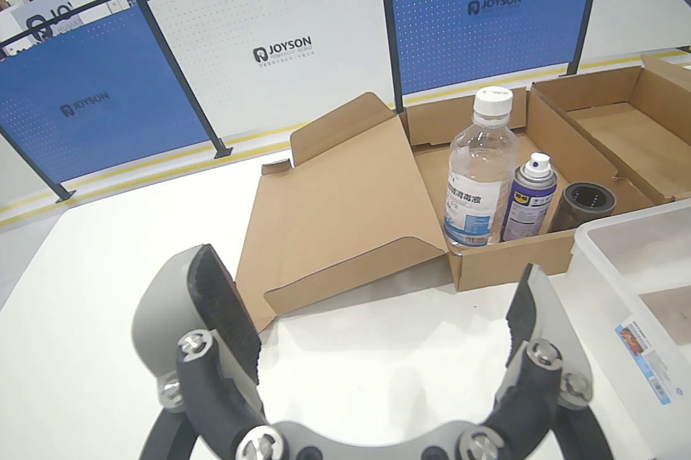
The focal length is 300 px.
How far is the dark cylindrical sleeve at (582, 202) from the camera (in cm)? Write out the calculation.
Physical span ~ 5.9 cm
Opposite edges: (555, 212), (611, 192)
Apparent span = sqrt((611 - 555)**2 + (212 - 192)**2) = 59 px
Depth = focal length * physical span / apparent span = 300 * 5.9 / 59 = 30.0 cm
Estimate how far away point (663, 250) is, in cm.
31.1
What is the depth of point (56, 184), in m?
2.427
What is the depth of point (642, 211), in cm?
26.2
